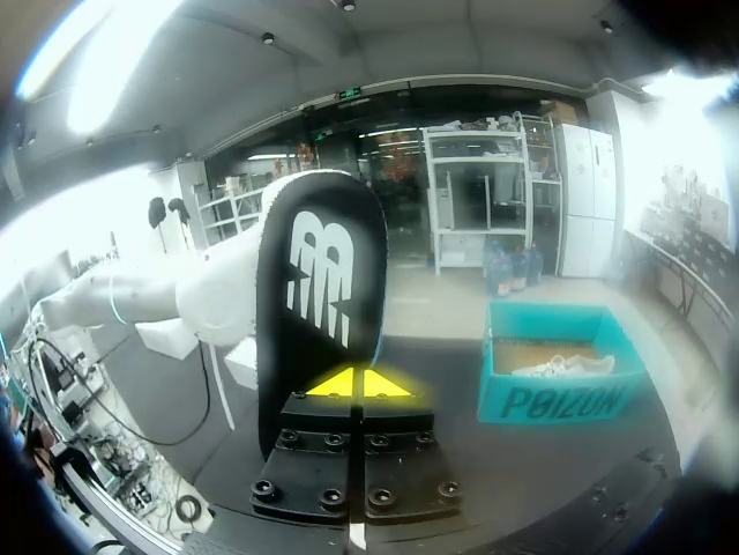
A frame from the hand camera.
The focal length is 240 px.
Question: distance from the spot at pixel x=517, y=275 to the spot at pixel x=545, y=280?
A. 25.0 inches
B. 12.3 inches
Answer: A. 25.0 inches

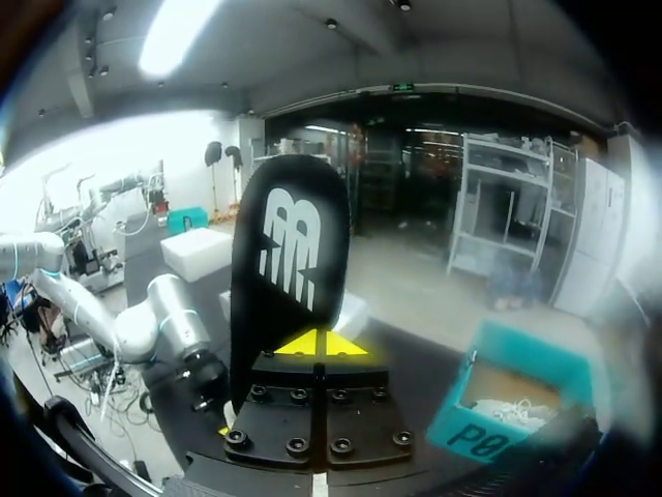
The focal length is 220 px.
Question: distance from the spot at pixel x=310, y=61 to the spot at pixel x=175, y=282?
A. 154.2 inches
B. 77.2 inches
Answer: A. 154.2 inches

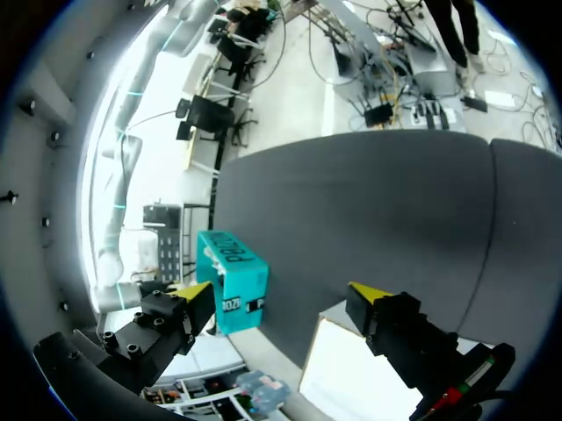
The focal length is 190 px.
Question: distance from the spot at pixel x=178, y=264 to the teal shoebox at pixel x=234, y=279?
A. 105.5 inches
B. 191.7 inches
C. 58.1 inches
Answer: A. 105.5 inches

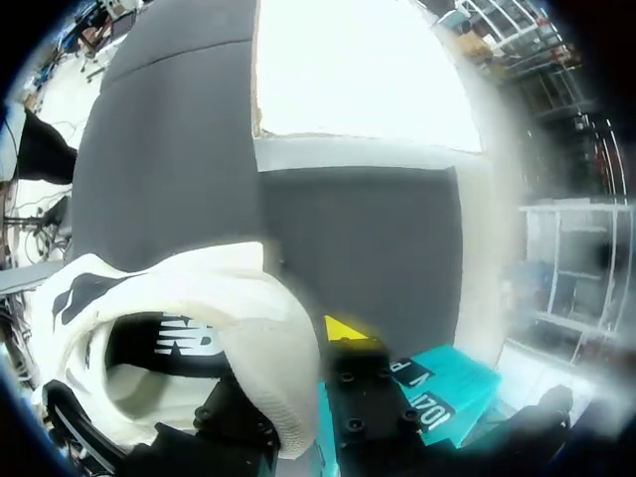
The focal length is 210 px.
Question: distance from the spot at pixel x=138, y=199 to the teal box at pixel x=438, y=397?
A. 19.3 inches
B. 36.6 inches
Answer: A. 19.3 inches

